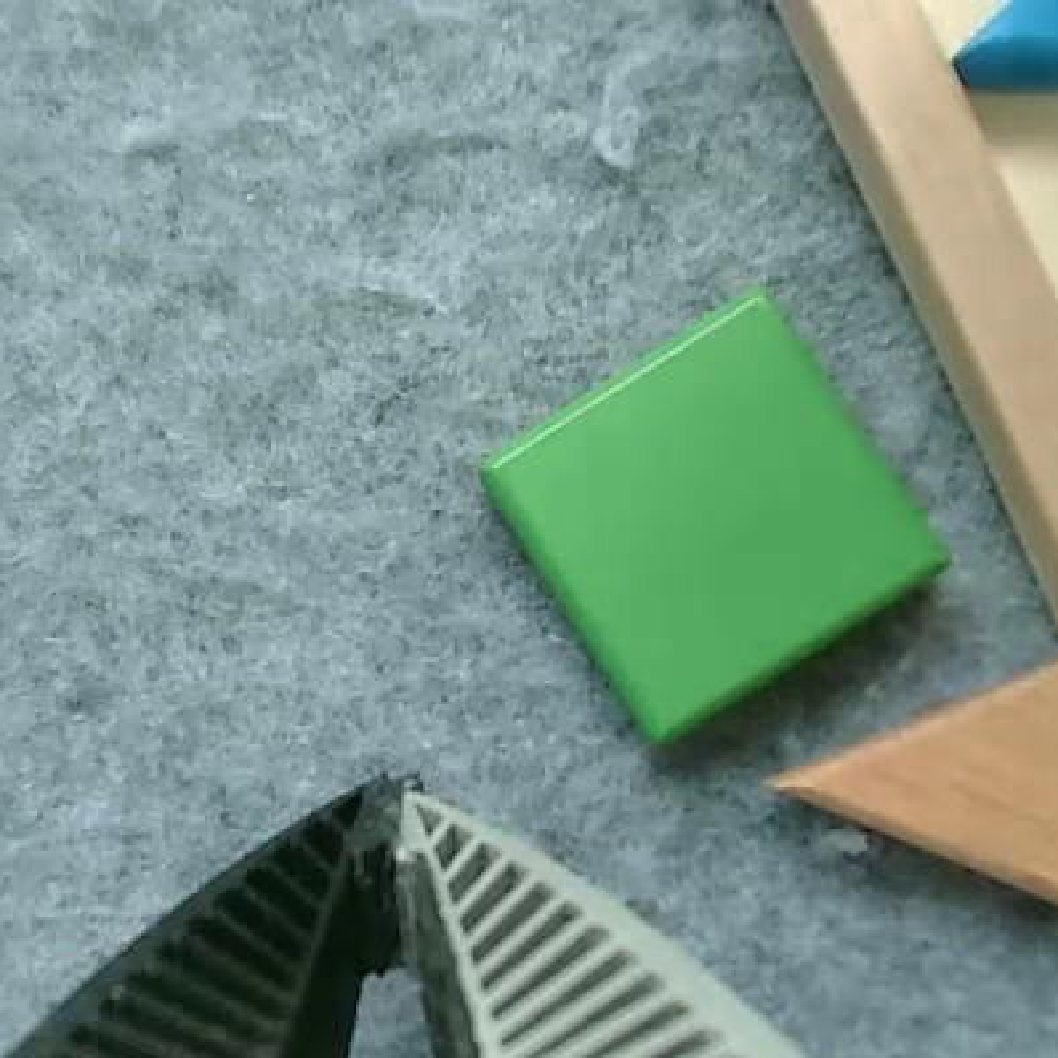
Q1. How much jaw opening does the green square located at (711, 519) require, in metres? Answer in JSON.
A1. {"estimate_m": 0.035}

